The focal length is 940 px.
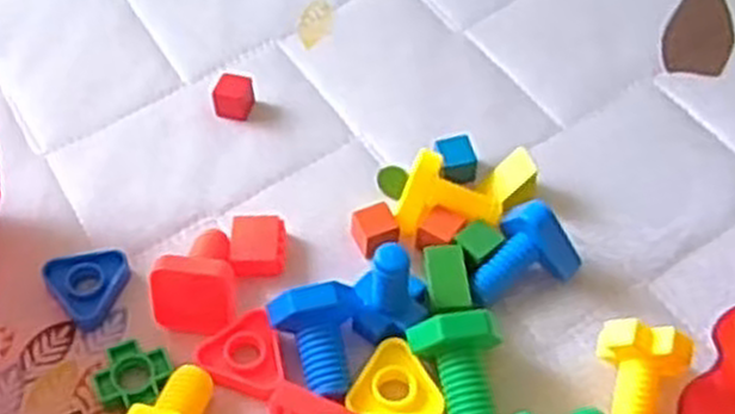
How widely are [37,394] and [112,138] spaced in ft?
0.574

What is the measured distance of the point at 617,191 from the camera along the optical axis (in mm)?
554

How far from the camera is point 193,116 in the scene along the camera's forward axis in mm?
587

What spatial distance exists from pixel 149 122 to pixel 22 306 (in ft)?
0.477

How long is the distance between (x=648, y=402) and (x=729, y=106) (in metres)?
0.217

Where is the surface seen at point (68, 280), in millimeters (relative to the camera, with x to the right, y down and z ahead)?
(-162, 40, 497)

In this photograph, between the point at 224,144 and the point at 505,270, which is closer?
the point at 505,270

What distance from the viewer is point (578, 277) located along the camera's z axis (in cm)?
51.7

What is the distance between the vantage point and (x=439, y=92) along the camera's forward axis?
60.1cm

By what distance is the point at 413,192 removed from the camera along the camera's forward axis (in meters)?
0.522

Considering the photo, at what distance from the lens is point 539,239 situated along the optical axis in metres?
0.495

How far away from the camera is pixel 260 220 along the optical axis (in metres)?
0.522

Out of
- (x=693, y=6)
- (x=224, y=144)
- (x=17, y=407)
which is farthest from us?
(x=693, y=6)

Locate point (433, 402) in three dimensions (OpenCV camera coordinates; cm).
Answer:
(3.1, 9.5, 46.2)

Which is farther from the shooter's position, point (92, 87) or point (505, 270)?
point (92, 87)

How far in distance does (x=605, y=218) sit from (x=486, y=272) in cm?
8.6

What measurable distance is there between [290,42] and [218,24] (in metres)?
0.053

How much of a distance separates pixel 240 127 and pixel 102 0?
0.159 m

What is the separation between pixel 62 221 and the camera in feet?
1.752

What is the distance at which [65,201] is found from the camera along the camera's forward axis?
1.784 feet

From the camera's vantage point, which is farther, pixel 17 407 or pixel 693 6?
pixel 693 6

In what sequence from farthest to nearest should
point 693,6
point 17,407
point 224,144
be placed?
point 693,6 > point 224,144 > point 17,407

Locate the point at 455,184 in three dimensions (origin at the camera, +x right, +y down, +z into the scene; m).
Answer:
(0.048, -0.012, 0.533)
